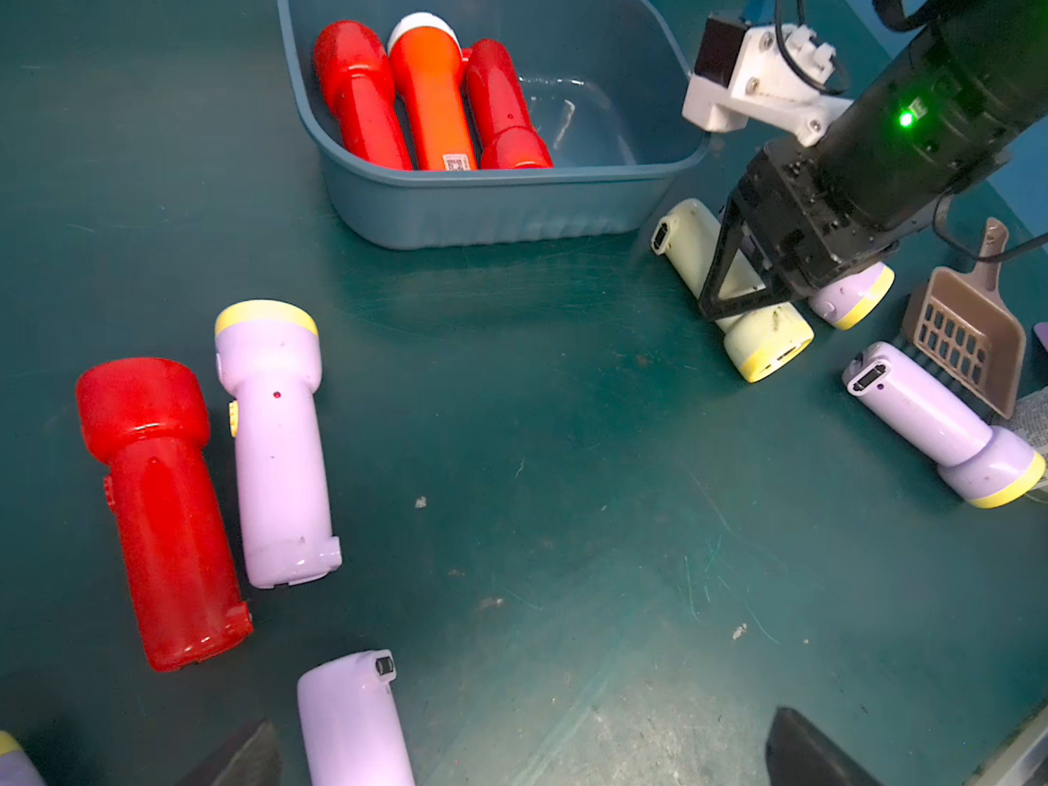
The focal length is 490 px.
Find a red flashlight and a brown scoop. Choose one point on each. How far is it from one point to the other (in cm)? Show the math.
Red flashlight: at (143, 410), depth: about 19.4 cm
Brown scoop: at (962, 328), depth: about 37.3 cm
Offset in the image plane: about 49.2 cm
Depth offset = 37.3 - 19.4 = 17.9 cm
Distance = sqrt(offset in the image plane^2 + depth offset^2) = sqrt(49.2^2 + 17.9^2) = 52.4 cm
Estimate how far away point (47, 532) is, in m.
0.210
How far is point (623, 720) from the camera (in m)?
0.238
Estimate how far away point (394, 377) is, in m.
0.267
